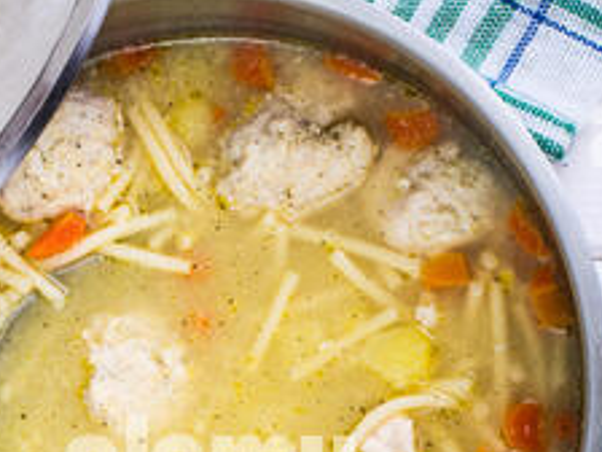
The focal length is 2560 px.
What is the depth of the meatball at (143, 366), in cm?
79.7
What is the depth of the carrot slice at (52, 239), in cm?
80.4
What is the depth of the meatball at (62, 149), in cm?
79.6
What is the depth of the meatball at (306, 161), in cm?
78.7
